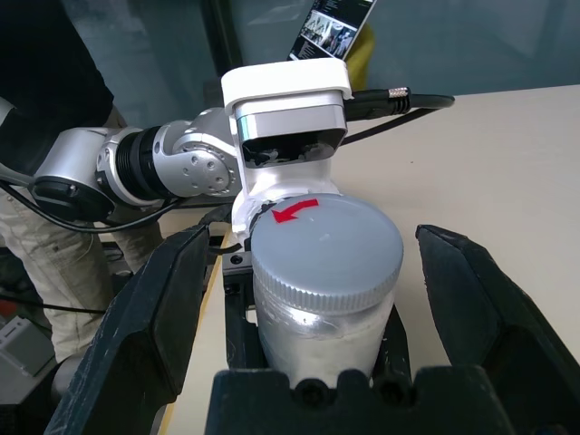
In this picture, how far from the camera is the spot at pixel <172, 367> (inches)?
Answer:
That's 3.3 in.
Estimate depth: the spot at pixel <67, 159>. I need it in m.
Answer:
Somewhere near 0.259 m.
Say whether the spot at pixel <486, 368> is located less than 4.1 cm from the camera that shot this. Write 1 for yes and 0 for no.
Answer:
0
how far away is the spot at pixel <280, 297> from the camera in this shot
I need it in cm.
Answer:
Close to 10.5 cm.
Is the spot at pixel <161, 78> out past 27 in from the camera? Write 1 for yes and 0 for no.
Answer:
1
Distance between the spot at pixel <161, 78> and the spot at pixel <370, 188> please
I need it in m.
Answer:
I'd say 0.834 m.
